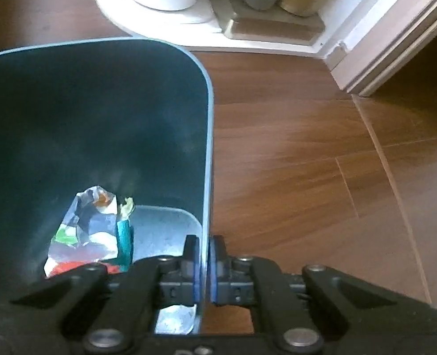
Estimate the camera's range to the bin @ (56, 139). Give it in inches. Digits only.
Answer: 10.6
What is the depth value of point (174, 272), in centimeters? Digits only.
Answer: 9.9
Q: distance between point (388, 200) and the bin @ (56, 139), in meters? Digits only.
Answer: 0.667
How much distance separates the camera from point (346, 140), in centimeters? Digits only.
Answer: 68.0
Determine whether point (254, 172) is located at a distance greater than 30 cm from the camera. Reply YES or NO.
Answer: YES
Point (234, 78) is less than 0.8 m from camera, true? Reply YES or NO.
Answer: YES
